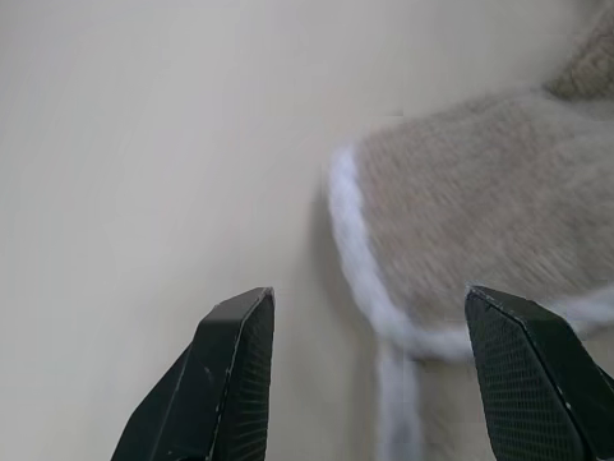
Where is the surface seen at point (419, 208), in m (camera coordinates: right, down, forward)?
(0.030, -0.006, 0.136)

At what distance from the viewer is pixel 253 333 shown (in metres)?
0.083

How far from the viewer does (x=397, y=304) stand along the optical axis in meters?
0.124

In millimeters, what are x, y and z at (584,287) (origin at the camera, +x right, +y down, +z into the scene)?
(59, 12, 105)

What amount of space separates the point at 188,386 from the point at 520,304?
5.6cm

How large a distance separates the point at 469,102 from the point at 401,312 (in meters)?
0.066

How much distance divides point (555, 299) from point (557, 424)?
0.050 metres

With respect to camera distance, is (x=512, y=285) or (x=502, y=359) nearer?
(x=502, y=359)

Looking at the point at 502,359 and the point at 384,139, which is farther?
the point at 384,139

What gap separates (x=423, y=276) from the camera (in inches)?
4.96

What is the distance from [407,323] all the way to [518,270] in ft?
0.094

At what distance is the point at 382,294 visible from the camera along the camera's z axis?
0.417 feet

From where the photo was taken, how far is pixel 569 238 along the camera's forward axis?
0.108m

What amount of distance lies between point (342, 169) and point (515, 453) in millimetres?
96

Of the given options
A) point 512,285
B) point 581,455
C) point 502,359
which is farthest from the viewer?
point 512,285

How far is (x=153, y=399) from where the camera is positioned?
0.067m

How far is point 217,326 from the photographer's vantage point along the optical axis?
0.252ft

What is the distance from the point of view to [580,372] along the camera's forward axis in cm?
6.5

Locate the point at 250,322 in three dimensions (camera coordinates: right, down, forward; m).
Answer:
(-0.009, 0.015, 0.083)

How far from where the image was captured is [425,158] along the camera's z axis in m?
0.142

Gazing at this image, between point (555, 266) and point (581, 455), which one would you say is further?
point (555, 266)

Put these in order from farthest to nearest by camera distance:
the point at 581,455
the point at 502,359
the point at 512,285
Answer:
the point at 512,285, the point at 502,359, the point at 581,455
